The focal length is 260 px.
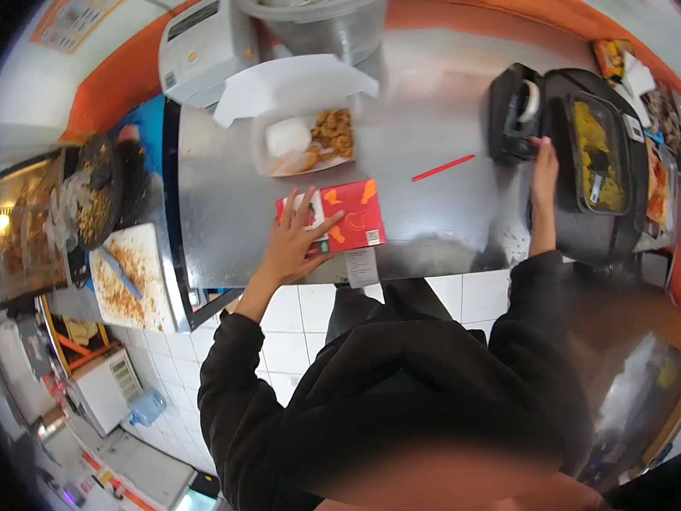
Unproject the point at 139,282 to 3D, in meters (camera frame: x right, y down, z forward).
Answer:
(-0.573, 0.079, 0.581)

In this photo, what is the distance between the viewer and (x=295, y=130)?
436 millimetres

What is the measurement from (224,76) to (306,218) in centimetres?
31.5

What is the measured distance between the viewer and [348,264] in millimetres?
511

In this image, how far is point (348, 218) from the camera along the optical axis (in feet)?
1.43

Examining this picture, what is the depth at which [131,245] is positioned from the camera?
1.857 ft

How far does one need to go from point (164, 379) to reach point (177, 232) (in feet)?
6.93

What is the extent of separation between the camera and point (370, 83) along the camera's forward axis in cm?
33.8

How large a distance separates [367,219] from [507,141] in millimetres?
309

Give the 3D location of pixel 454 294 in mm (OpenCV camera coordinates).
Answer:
(617, 216, 1320)

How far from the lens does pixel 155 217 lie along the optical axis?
0.56 meters

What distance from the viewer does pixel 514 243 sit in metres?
0.48

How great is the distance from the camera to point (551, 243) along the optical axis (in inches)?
12.56

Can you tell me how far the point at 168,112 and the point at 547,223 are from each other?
2.880 feet

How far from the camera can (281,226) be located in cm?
44.2

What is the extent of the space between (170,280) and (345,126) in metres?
0.56

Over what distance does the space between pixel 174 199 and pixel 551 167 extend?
784 millimetres

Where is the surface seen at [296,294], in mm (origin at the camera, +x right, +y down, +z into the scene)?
(-247, 216, 1436)
